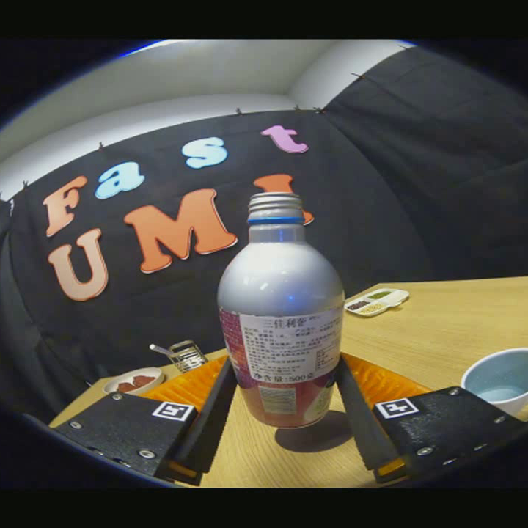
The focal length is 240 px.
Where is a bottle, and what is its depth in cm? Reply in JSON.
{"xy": [279, 283], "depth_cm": 10.1}
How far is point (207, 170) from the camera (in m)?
0.741
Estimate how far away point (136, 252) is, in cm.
68.3
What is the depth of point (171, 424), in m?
0.063
